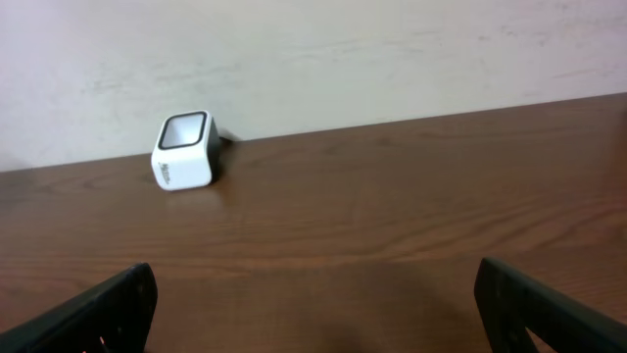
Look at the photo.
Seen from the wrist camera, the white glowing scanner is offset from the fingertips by 180 mm to the left.
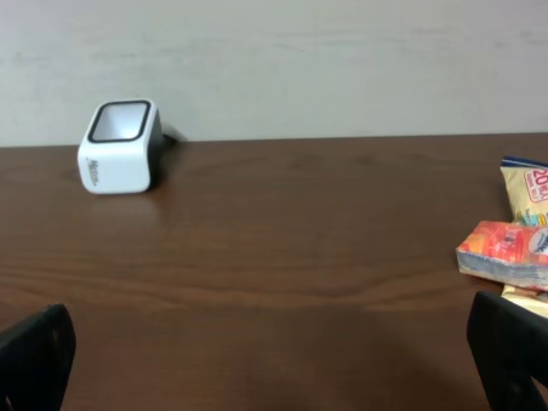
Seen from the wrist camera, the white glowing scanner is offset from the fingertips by 169 mm to the left.
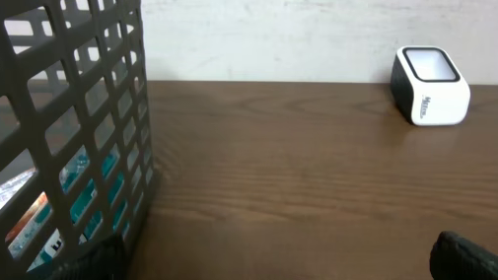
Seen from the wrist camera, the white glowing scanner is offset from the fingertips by 218 mm to the right.
